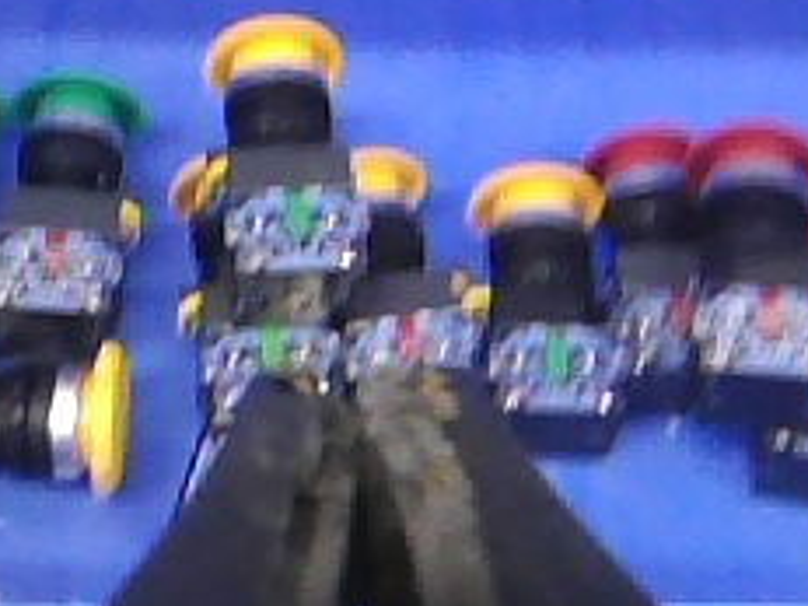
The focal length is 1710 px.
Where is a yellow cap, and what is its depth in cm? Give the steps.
Pixel: (267, 40)
Edge pixels: (207, 53), (340, 49)
Size in the image = √((340 - 207)² + (53 - 49)²) = 133 px
True size ≈ 3.6 cm
Distance = focal length · true size / size in the image = 1710 · 3.6 / 133 = 46.3 cm
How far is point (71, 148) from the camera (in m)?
0.473
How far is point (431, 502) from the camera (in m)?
0.103
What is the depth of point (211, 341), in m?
0.440
